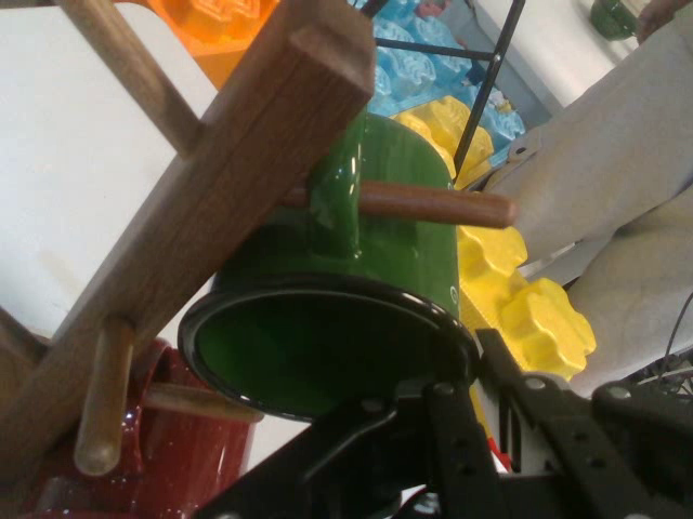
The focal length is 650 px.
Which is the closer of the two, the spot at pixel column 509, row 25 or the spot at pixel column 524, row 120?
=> the spot at pixel column 509, row 25
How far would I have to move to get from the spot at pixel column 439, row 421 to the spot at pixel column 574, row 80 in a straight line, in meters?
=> 1.323 m
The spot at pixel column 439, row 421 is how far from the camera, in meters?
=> 0.121 m
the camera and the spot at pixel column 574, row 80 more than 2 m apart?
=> no
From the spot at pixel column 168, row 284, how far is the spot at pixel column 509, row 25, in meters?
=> 0.785 m
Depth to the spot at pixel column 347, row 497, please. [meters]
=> 0.128 m
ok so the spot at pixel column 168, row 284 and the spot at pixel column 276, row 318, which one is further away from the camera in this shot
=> the spot at pixel column 276, row 318
